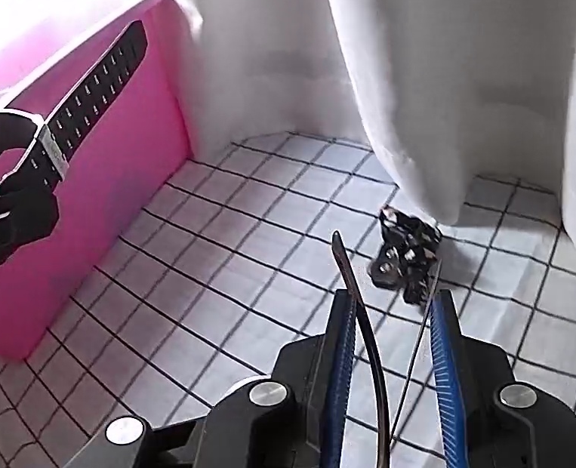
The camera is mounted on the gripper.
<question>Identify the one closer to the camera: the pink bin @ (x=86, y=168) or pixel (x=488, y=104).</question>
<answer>pixel (x=488, y=104)</answer>
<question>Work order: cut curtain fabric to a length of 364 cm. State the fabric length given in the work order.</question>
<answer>The work order gives a fabric length of 364 cm.</answer>
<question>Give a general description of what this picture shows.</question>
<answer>A gripper with dark fingers is over a pale surface with dark lines, with a small dark object ahead, white curtain-like fabric behind and a bright pink item at the left.</answer>
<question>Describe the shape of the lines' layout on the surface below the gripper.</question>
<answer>The lines cross each other to form a grid of four-sided cells.</answer>
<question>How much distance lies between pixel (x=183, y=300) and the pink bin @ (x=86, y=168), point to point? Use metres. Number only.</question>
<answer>0.14</answer>
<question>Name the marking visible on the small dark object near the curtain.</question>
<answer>Small pale spots</answer>
